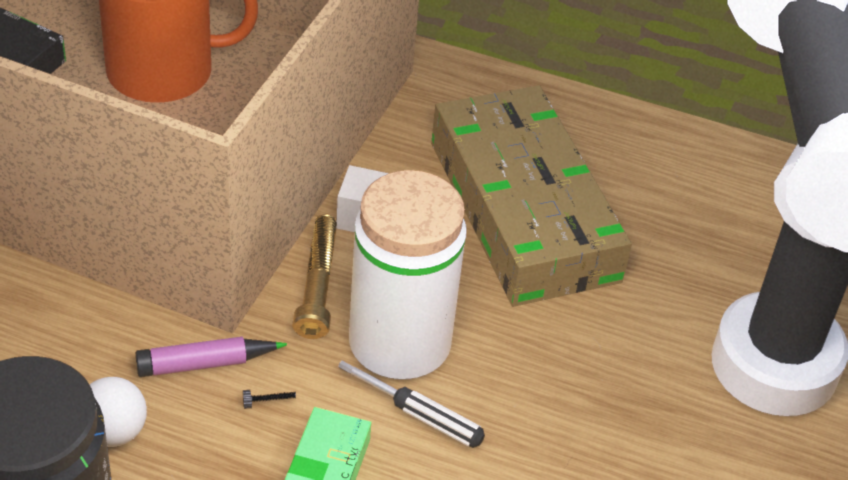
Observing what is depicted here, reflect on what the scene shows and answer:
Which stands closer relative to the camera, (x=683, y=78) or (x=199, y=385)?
(x=199, y=385)

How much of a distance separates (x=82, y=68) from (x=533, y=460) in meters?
0.480

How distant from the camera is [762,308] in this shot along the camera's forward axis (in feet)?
3.304

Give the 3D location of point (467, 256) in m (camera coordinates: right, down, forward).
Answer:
(0.031, 0.012, 1.112)

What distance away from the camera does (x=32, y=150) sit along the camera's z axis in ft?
3.291

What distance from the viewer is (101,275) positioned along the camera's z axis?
3.493 feet

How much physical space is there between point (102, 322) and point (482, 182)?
277mm

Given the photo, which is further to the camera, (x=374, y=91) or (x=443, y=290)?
(x=374, y=91)

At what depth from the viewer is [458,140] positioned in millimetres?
1132

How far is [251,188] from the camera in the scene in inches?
38.86

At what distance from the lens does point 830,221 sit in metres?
0.807

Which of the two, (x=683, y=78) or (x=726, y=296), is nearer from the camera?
(x=726, y=296)

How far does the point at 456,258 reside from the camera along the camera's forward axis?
0.964 m

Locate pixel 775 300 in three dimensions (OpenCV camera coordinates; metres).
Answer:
(0.220, 0.038, 0.990)

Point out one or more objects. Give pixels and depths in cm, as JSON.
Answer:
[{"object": "bolt", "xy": [317, 282], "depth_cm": 105.8}]

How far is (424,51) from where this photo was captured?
126.2 centimetres

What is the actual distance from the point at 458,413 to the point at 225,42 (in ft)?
1.213

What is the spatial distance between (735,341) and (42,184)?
461 mm
